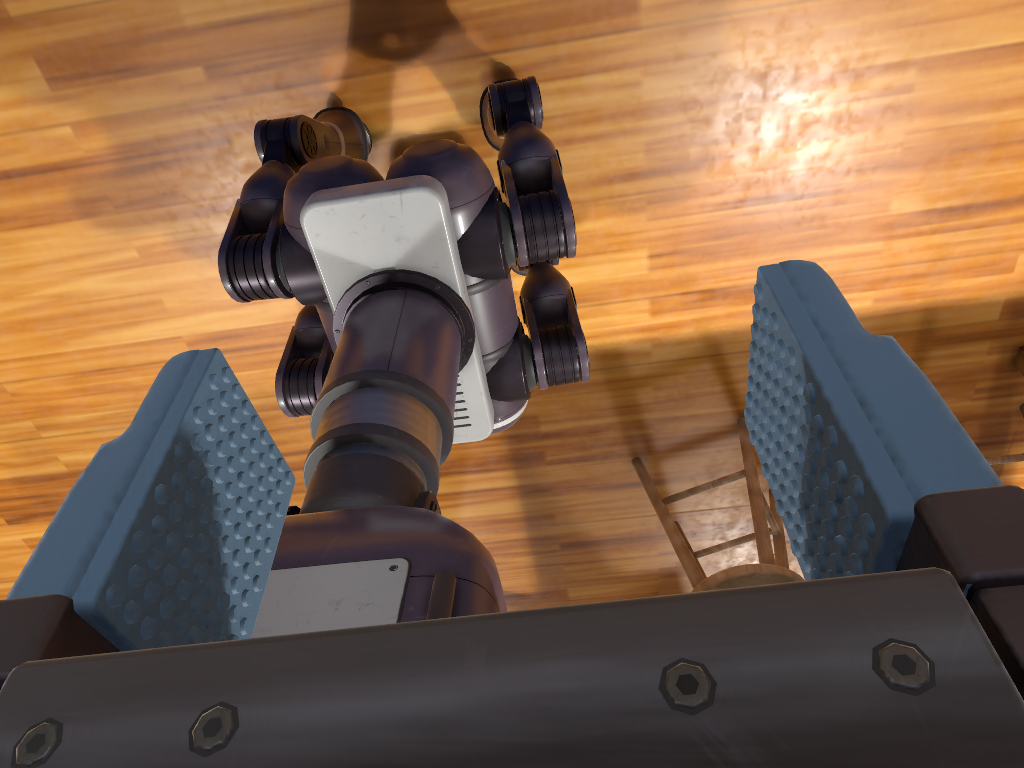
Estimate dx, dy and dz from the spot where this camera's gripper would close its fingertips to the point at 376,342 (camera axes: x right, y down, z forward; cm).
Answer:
(-15.5, -4.9, 66.3)

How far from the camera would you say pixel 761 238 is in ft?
4.987

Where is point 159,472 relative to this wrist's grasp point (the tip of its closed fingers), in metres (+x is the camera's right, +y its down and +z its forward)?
(-0.050, 0.013, -0.029)

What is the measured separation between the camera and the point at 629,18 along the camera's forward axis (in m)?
1.254

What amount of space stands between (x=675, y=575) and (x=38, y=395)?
6.342 ft

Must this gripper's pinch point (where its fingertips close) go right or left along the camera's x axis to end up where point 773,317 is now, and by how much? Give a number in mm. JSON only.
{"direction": "right", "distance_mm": 44}

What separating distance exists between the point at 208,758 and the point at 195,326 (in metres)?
1.768

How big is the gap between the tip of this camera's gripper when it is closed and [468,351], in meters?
0.839

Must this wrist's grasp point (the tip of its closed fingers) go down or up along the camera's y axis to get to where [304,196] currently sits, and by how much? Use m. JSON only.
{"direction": "up", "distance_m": 0.246}

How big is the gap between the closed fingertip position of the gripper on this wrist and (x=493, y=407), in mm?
960

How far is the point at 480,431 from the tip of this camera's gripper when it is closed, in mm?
943

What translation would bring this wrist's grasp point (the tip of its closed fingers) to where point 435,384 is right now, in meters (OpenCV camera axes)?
(-0.084, 0.000, 0.648)

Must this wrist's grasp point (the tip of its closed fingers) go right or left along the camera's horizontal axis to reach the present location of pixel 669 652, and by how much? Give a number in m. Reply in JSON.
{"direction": "right", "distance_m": 0.017}

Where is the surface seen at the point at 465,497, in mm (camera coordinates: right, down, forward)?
(-138, 336, 2023)

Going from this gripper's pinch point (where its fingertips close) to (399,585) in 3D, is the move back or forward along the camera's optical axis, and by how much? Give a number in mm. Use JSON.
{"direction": "forward", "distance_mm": 316}

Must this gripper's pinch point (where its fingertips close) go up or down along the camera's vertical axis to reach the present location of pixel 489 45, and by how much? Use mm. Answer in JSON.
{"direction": "up", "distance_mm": 635}

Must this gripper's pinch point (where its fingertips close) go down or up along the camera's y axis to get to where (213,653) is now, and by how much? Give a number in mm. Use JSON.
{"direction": "down", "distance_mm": 27}

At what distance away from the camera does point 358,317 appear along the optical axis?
0.862m

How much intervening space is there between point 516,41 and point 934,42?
0.783 meters

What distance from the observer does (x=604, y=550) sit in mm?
2172
